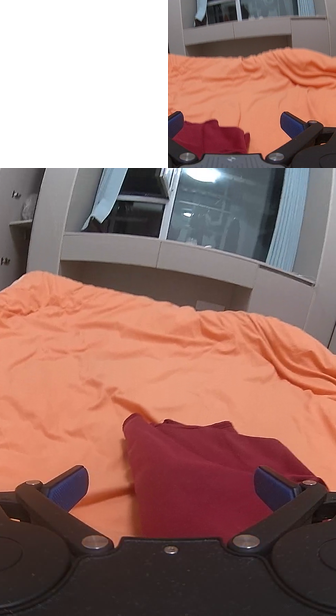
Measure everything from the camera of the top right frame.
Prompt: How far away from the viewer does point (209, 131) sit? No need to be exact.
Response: It's 35 cm away.

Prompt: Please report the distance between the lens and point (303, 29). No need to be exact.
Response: 155 cm or so.

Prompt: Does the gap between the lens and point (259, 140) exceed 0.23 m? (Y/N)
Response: Y.

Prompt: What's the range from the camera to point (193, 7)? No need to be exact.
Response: It's about 191 cm away.

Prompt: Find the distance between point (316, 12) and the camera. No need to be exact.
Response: 178 cm or so.

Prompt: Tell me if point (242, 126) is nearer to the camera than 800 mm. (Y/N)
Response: Y.

